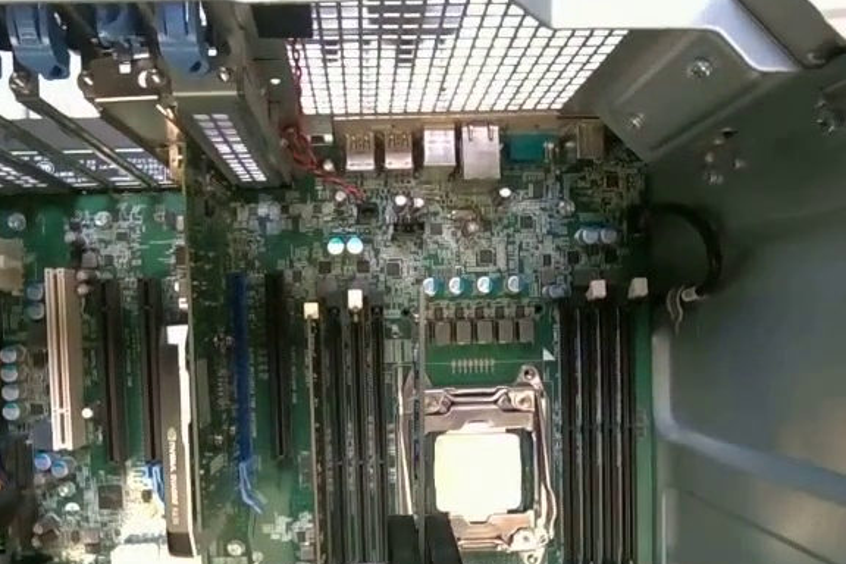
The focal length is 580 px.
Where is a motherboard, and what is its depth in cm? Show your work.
Location: (250, 375)
Endpoints: (9, 425), (648, 352)
Apparent span = √((648 − 9)² + (425 − 352)²) = 643 px
True span ≈ 31.9 cm
Distance = focal length × true span ÷ apparent span = 580 × 31.9 ÷ 643 = 28.8 cm
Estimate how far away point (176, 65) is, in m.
0.167
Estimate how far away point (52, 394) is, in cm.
26.8
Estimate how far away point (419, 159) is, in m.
0.272
